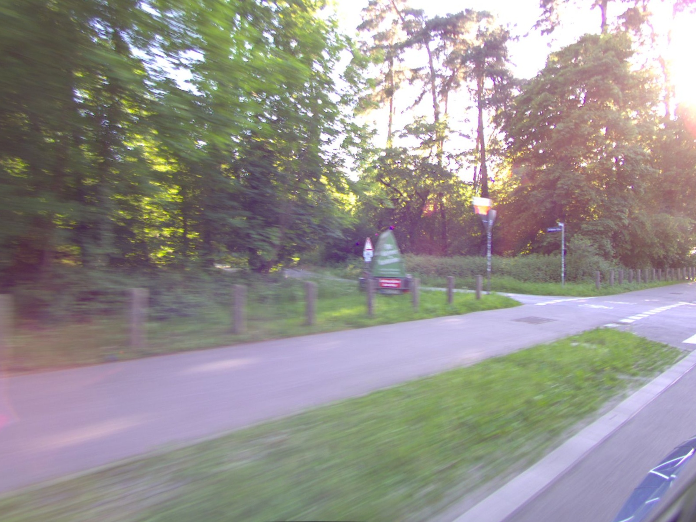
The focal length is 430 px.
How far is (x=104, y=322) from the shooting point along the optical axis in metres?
6.64

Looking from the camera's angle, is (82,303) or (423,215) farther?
(423,215)

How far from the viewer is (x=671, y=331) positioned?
31.5 feet

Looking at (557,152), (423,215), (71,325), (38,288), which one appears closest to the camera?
(71,325)

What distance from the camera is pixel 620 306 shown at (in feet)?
45.6

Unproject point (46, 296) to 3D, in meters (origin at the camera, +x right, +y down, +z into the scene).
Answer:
(-5.10, 0.58, 6.95)

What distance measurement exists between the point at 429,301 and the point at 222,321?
596cm

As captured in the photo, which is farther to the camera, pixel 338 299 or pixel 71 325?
pixel 338 299

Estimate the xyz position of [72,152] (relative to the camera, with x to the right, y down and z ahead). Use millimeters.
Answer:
(-6419, -2443, 9585)

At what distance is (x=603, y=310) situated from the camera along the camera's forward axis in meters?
12.8

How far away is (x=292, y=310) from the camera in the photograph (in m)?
9.15

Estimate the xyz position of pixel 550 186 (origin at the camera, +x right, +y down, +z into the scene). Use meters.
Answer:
(12.35, -4.39, 27.41)

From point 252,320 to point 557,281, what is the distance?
17446 millimetres

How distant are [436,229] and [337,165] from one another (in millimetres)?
26628

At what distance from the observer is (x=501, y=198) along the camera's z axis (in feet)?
129

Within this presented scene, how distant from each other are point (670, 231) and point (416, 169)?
636 inches

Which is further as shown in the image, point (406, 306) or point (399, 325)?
point (406, 306)

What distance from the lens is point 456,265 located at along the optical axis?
935 inches

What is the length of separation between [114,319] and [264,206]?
12533 mm

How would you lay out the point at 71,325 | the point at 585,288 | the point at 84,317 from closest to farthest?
the point at 71,325, the point at 84,317, the point at 585,288

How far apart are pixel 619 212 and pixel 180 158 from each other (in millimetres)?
24683

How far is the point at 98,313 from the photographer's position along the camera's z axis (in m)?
7.10

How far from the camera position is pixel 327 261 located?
3151 cm
